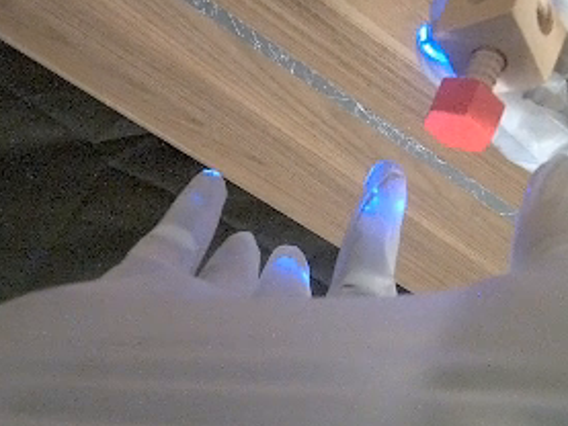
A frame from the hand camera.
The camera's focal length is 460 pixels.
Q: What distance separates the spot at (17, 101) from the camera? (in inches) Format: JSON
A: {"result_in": 23.0}
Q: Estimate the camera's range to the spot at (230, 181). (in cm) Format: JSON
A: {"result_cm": 63.0}
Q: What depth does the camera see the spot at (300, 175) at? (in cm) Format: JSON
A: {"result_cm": 53.8}
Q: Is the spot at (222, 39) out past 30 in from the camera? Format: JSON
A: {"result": false}
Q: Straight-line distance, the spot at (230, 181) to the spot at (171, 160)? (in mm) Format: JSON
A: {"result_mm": 81}
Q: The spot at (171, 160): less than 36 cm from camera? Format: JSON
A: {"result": false}
